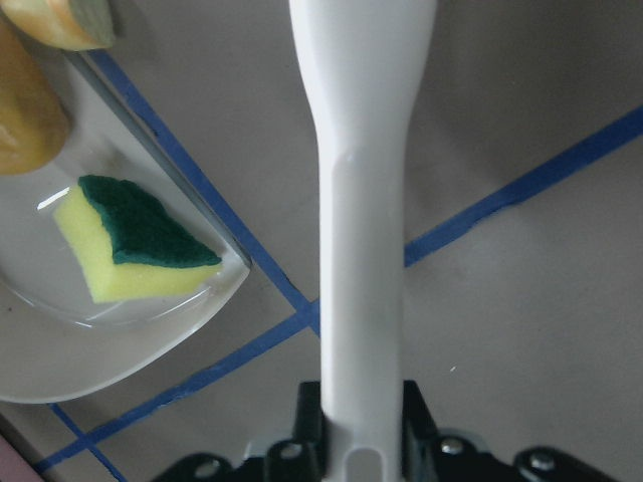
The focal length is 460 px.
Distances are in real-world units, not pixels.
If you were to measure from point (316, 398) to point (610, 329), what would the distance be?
142mm

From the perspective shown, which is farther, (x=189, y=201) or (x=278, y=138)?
(x=189, y=201)

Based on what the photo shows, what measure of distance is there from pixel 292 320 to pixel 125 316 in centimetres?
10.7

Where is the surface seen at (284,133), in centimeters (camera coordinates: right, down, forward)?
(-1.9, -4.7, 20.7)

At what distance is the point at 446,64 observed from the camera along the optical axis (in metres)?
0.181

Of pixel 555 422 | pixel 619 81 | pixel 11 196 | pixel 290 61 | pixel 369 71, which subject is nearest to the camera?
pixel 369 71

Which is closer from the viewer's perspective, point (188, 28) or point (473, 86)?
point (473, 86)

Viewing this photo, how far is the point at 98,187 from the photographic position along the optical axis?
0.221 m

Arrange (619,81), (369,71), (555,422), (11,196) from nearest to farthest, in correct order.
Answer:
(369,71)
(619,81)
(555,422)
(11,196)

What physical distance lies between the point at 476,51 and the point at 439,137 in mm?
34

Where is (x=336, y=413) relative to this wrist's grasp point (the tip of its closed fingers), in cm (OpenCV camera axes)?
(-0.8, -1.1, -3.0)

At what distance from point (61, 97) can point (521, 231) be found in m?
0.223

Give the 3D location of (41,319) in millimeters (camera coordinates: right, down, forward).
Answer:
(-183, 53, 296)

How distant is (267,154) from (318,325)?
0.095 m

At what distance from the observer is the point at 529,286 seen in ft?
0.674

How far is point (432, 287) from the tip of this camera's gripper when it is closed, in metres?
0.080

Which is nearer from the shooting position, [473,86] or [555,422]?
[473,86]

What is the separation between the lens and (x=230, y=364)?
0.278 metres

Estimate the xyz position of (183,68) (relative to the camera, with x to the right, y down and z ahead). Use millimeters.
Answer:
(-65, -76, 210)

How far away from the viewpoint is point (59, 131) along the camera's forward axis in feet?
0.733

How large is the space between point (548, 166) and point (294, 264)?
0.124 metres

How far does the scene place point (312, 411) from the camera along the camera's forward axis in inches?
5.30

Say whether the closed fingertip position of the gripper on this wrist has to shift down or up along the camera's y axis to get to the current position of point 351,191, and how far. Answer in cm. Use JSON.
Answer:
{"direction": "up", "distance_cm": 7.3}

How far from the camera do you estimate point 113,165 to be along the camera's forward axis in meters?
0.235

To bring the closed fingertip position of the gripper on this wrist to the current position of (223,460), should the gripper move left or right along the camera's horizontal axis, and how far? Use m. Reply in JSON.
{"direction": "left", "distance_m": 0.035}

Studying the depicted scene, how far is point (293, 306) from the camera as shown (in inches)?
9.79

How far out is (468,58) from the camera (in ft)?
0.581
